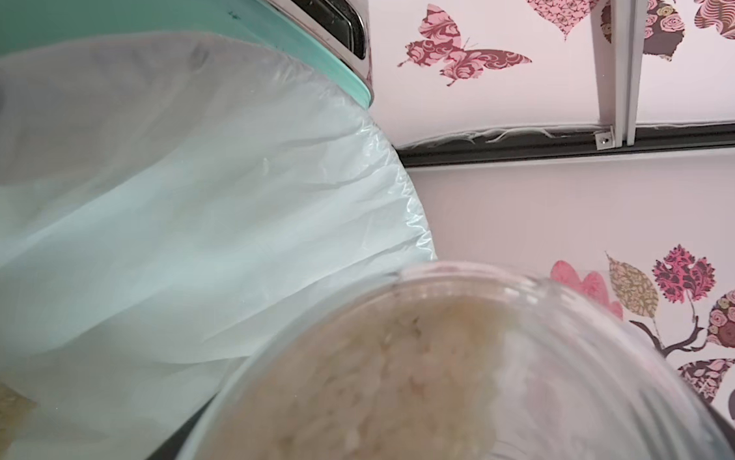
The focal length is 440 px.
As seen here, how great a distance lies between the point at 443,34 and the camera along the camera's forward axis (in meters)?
0.535

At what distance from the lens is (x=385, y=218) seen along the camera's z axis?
0.751ft

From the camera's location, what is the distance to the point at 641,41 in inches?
15.84

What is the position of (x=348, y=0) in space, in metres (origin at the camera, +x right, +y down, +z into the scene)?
(-0.015, -0.176, 0.343)

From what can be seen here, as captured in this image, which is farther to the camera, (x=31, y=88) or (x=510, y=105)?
(x=510, y=105)

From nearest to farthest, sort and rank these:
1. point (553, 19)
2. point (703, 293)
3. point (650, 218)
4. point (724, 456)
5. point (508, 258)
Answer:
point (724, 456) → point (553, 19) → point (703, 293) → point (650, 218) → point (508, 258)

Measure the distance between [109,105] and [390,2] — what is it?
1.502ft

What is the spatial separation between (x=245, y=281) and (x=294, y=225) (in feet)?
0.139

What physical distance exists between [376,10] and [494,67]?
0.642ft

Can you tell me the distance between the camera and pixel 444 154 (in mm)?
868

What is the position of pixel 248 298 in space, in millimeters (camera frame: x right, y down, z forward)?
(-58, 31, 248)

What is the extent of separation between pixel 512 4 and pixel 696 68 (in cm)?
28.1

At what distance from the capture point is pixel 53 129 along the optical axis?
0.317 feet

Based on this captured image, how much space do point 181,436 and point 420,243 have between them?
170mm

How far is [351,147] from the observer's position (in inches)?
7.55

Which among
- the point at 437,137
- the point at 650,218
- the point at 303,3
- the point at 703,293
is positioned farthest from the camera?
the point at 437,137

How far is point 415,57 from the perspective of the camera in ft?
1.968

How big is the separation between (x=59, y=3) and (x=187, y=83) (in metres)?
0.175

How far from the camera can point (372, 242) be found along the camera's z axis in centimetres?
23.7

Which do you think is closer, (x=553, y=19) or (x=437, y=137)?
(x=553, y=19)

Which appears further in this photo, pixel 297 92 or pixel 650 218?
pixel 650 218

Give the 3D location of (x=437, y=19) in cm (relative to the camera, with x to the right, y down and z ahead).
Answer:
(8.8, -24.6, 50.6)

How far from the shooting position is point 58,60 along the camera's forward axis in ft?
0.299
